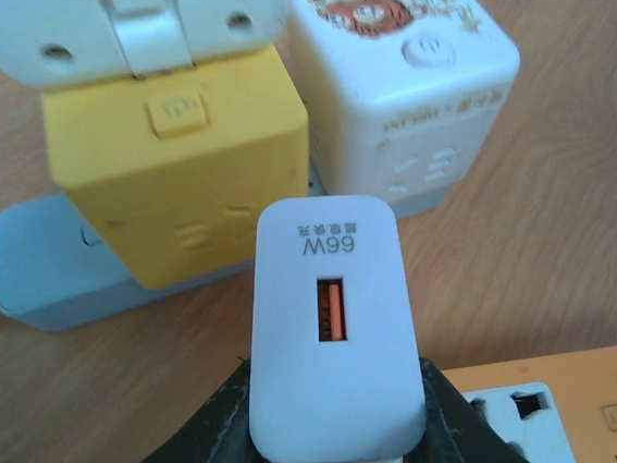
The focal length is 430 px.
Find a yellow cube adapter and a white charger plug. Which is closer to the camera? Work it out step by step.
Yellow cube adapter: pixel (171, 160), depth: about 9.5 cm
White charger plug: pixel (337, 410), depth: about 6.8 cm
Compare the depths: 6.8 < 9.5
Closer: white charger plug
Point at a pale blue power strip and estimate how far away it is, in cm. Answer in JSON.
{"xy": [58, 280], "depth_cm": 14.0}
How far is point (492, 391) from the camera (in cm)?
12.8
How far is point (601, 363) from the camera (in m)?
0.134
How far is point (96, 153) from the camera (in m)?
0.094
